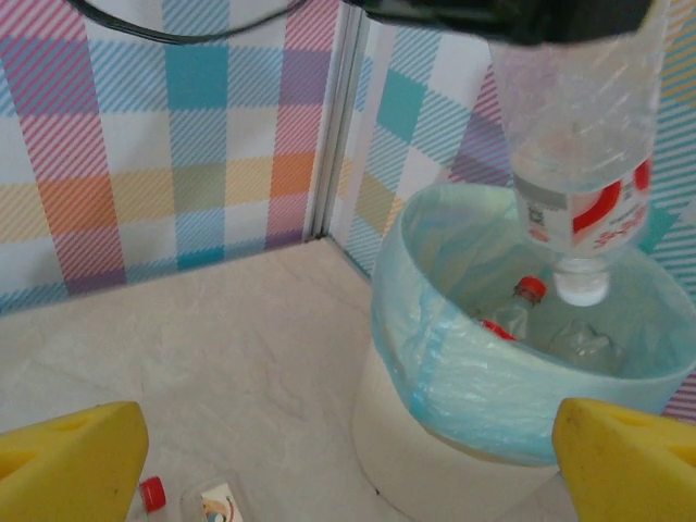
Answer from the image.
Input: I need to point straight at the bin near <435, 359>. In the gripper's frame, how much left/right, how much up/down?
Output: Move the gripper 0.064 meters to the right and 0.126 meters down.
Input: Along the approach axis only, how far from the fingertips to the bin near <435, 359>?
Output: Around 0.178 meters to go.
